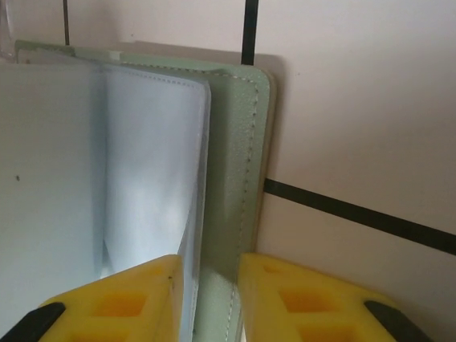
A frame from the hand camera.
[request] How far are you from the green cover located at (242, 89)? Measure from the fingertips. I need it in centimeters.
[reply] 5.2 cm
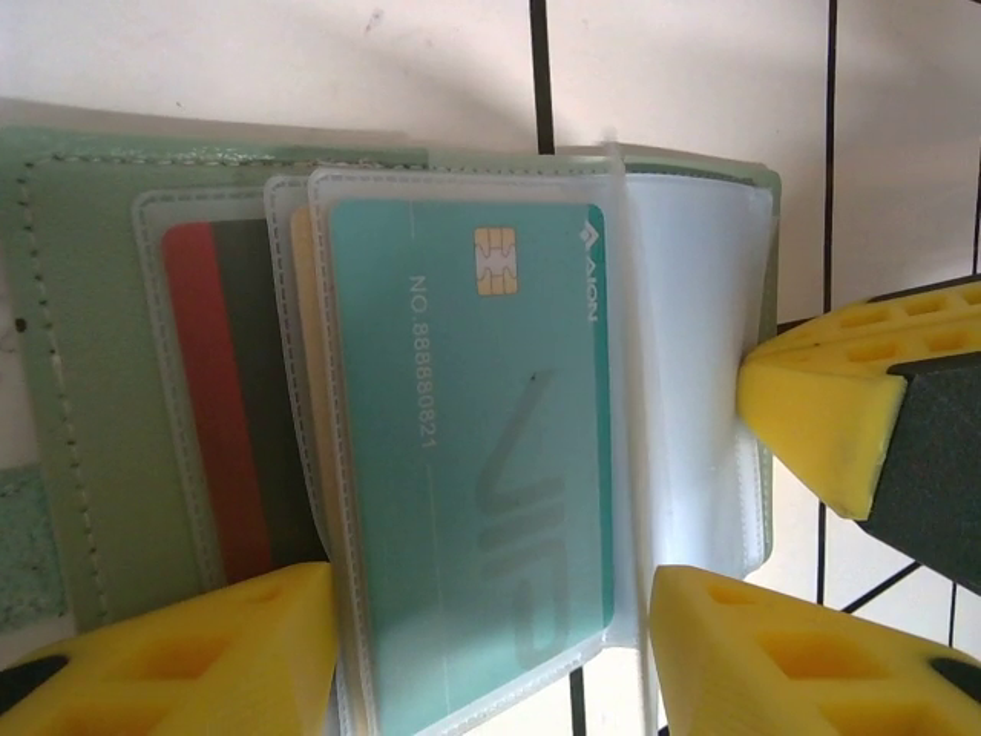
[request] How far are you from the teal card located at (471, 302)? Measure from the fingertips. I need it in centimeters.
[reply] 4.6 cm
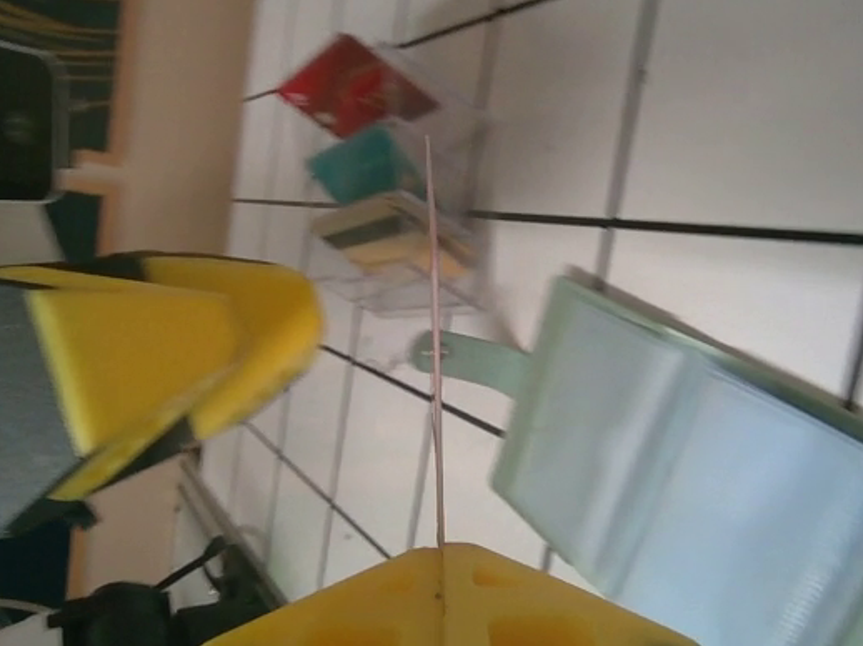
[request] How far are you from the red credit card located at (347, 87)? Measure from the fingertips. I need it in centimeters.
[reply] 28.2 cm
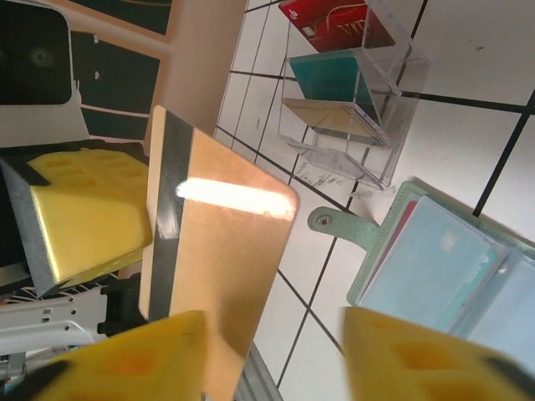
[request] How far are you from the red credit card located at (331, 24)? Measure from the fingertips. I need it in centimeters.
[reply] 22.2 cm
